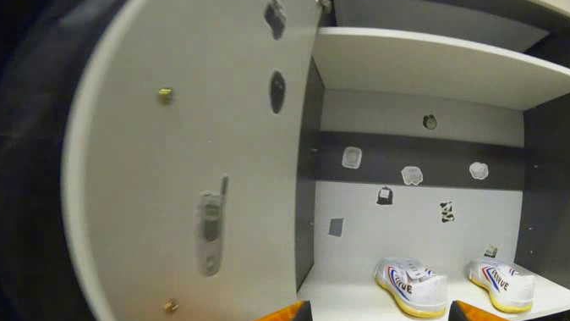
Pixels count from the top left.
Looking at this photo, would you say the spot at pixel [558, 124] is nearer to the camera than the spot at pixel [545, 307]?
[a] No
[b] Yes
Answer: a
depth from camera for the spot at pixel [424, 271]
[a] 36 cm
[b] 25 cm
[c] 12 cm
[d] 17 cm
Answer: a
What is the depth value of the spot at pixel [557, 201]?
[a] 5 cm
[b] 10 cm
[c] 18 cm
[d] 32 cm
Answer: d
